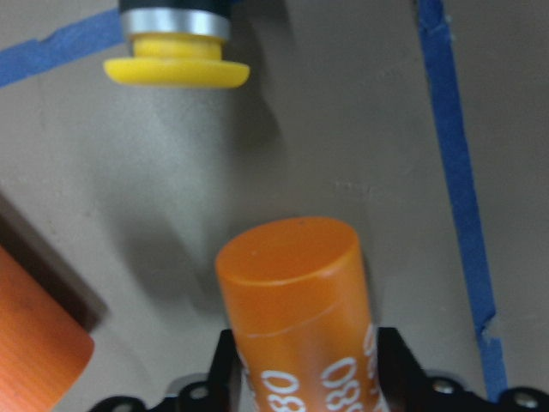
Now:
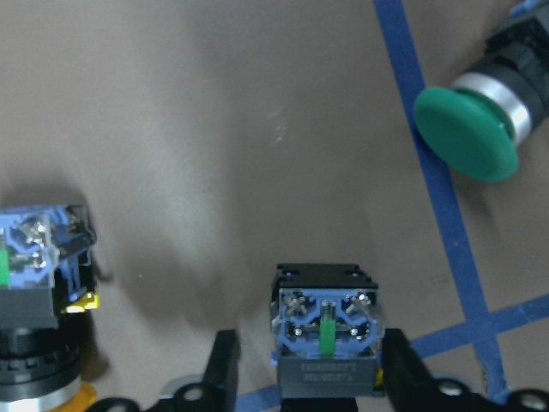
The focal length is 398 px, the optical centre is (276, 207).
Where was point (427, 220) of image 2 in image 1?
out of view
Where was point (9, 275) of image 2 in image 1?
out of view
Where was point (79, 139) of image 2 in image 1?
out of view
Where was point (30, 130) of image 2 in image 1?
out of view
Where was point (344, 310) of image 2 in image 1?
out of view
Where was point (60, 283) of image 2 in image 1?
out of view
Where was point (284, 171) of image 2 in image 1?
out of view
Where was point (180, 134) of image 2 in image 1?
out of view
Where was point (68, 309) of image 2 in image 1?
out of view
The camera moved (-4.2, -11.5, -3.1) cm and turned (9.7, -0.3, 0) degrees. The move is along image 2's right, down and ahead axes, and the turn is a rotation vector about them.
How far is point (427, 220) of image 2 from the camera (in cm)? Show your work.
Match in image 1: out of view, so can't triangulate
Depth ≈ 15.5 cm
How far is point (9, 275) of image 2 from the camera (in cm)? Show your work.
Match in image 1: out of view, so can't triangulate
Depth ≈ 12.5 cm
